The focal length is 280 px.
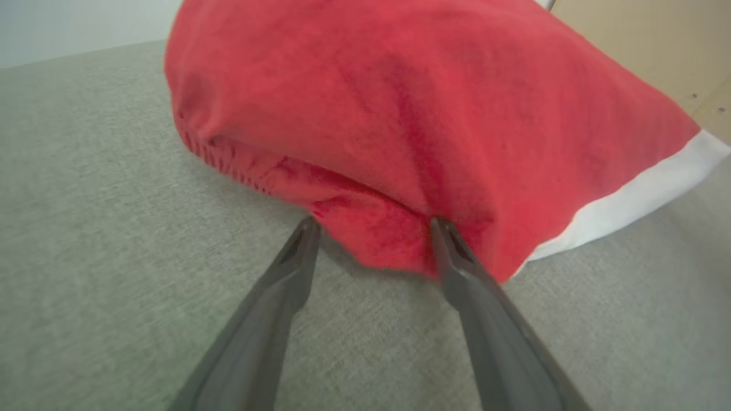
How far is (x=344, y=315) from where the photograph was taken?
3.87 inches

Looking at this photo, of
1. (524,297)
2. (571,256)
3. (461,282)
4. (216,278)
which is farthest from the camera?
(571,256)

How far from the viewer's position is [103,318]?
82 mm

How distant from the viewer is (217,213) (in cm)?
11.4

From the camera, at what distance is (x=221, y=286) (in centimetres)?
9.6

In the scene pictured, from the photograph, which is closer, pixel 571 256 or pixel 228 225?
pixel 228 225

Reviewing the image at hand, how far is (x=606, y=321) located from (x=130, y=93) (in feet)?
0.912

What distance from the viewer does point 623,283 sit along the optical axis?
0.137 m

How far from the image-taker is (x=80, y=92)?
160 millimetres

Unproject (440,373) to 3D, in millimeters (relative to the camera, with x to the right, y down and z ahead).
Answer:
(26, 59, 93)

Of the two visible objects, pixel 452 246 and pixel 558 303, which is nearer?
pixel 452 246

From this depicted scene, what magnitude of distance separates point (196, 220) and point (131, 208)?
2.6 centimetres

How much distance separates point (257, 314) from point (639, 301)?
0.578ft

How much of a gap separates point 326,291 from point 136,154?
111mm

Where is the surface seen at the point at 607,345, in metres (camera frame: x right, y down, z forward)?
(0.103, 0.063, 0.114)

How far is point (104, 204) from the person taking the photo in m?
0.108

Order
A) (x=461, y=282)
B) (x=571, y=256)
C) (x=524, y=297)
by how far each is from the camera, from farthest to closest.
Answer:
(x=571, y=256) > (x=524, y=297) > (x=461, y=282)

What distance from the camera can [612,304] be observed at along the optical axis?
5.01 inches

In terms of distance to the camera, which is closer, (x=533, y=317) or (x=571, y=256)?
(x=533, y=317)

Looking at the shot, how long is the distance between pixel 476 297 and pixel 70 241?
5.37 inches

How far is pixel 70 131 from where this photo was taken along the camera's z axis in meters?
0.134

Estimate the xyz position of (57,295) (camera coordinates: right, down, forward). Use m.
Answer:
(-0.097, 0.031, 0.084)
